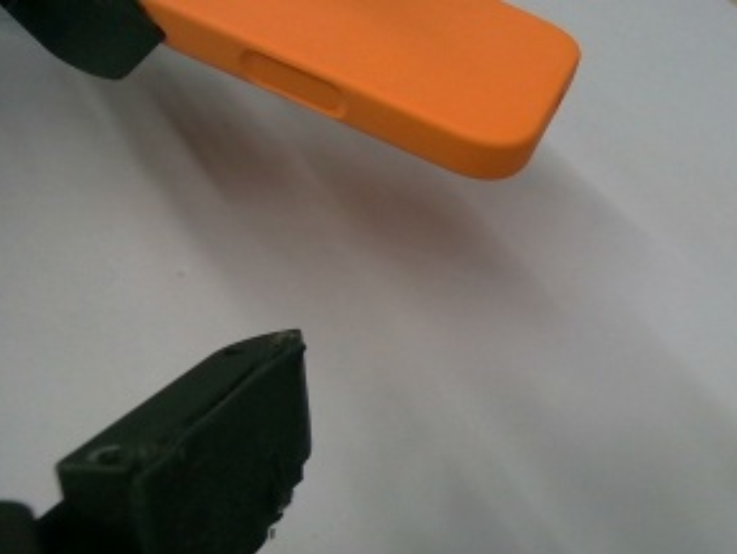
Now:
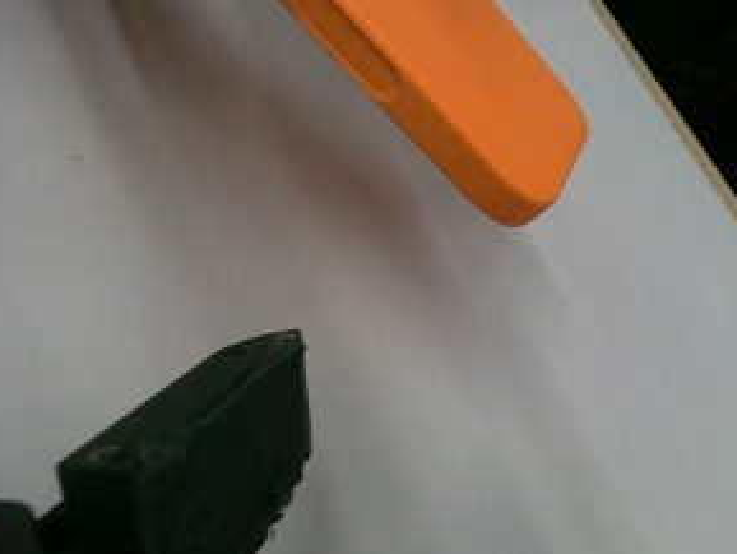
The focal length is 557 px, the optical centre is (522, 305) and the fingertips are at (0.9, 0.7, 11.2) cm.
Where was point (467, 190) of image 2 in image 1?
[447, 163]
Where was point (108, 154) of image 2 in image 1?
[202, 258]
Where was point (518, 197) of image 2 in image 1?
[491, 148]
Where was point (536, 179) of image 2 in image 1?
[507, 124]
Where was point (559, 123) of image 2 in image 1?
[534, 60]
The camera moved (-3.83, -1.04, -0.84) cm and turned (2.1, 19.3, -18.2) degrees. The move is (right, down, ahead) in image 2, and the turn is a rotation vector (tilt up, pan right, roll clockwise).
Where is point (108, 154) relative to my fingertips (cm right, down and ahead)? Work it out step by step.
Same point in image 1: (202, 258)
Lens distortion: small
Without the rotation = (202, 258) rotated by (-2.1, -19.3, 18.2) degrees = (-72, 104)
Disparity in x = -72 − 108 = -180 px
Pixels from centre = -72 − 522 = -594 px
Depth = (focal length × move right − pixels from centre × move ahead) ÷ disparity = (557 × (-3.83) − (-594) × (-0.84)) ÷ (-180) = (-2133.31 − 498.96) ÷ (-180) = -2632.27 ÷ (-180) = 14.6 cm
Right of the camera ≈ -11.0 cm
Down from the camera ≈ -4.0 cm
From the fingertips = (right, down, depth) − fingertips = (-11.0, -4.0, 14.6) − (0.9, 0.7, 11.2) = (-11.9, -4.7, 3.4) cm
Between the fingers? no
